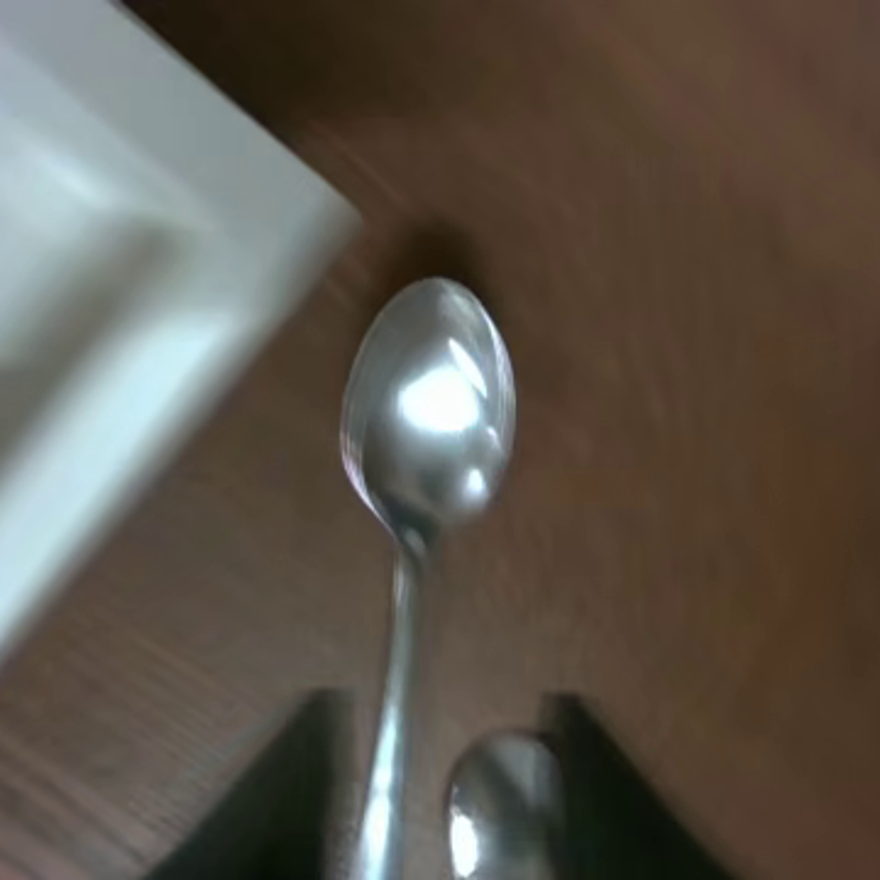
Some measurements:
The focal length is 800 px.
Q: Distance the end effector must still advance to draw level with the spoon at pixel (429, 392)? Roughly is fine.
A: Along where the gripper points, the separation between its tips and the spoon at pixel (429, 392) is 5 in.
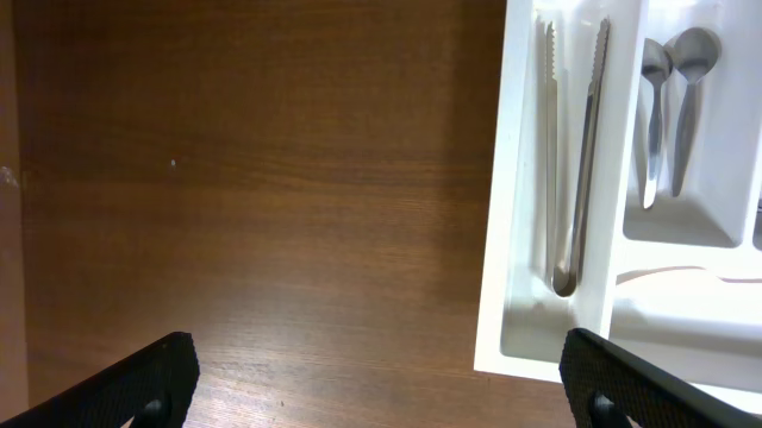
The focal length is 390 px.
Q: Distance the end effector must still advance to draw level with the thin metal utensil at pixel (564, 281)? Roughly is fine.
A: Along where the gripper points, the separation between its tips and the thin metal utensil at pixel (564, 281) is 8 in.
